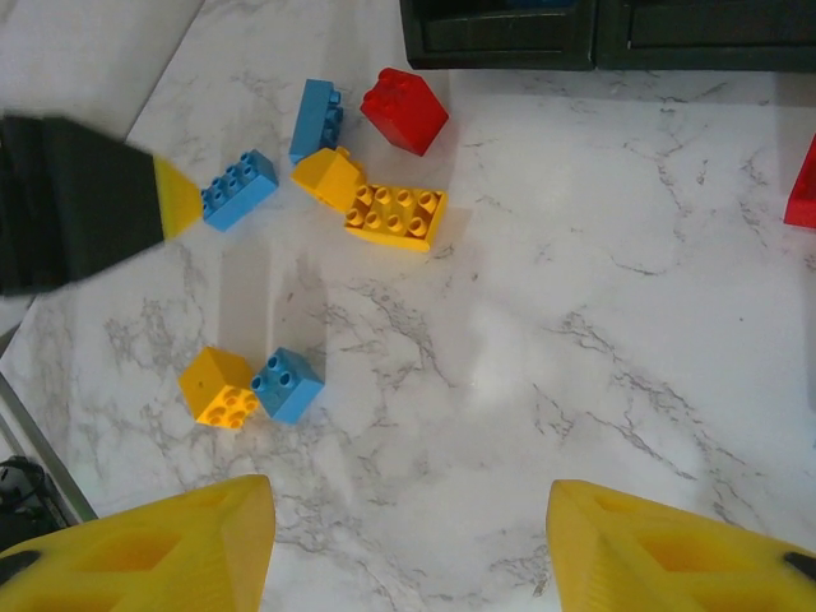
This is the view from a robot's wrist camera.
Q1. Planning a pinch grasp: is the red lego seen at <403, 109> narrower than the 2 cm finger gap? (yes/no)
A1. no

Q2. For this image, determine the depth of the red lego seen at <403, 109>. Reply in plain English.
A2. Estimated at 29.5 cm.

